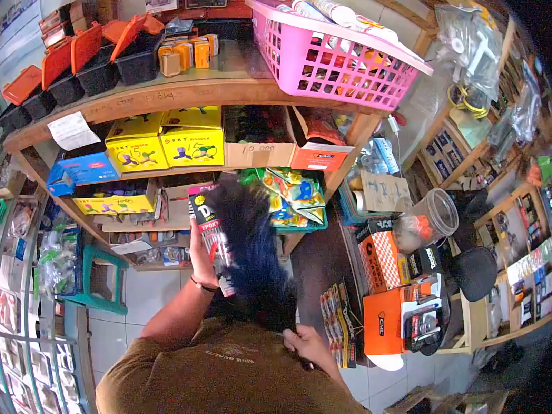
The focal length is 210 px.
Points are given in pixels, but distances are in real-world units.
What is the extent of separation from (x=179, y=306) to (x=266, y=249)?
18.3cm

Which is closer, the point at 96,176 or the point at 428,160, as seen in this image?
the point at 96,176

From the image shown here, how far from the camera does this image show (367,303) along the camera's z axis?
59.7 cm

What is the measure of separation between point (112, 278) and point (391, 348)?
141.0 cm

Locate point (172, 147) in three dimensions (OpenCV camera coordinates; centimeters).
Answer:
(-24.9, -15.0, 46.2)

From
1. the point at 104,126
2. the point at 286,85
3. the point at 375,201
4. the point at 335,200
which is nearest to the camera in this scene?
the point at 286,85

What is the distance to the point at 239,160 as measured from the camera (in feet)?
1.804

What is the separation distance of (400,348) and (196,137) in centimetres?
78.9

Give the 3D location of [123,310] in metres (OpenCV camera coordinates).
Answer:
(-0.972, 0.686, 0.990)

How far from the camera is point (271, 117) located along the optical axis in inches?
25.90

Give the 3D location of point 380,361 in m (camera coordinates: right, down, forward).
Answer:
(0.344, 0.468, 0.469)

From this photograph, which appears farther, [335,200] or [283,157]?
[335,200]

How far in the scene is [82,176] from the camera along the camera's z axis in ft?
1.334

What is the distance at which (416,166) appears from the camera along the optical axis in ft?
4.321

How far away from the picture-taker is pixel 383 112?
442 millimetres

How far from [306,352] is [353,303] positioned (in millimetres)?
407

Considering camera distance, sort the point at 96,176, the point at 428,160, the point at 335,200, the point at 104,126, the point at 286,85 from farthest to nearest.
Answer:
the point at 428,160 → the point at 335,200 → the point at 96,176 → the point at 104,126 → the point at 286,85

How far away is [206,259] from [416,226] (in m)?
0.647

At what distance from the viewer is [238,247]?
341mm

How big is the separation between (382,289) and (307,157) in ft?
1.524

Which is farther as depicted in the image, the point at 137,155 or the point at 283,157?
the point at 283,157

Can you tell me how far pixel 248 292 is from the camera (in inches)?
13.80

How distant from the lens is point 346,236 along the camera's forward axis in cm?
74.1
